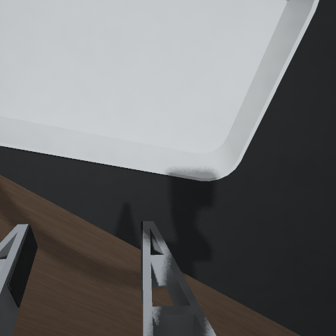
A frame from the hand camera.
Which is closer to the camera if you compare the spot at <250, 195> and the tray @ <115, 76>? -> the tray @ <115, 76>
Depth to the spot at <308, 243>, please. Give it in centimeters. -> 45.2 cm
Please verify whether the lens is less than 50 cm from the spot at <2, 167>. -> yes
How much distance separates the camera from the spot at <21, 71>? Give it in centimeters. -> 28.0 cm
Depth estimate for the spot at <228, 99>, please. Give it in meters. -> 0.311 m
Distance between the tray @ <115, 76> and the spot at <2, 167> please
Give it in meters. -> 0.160 m
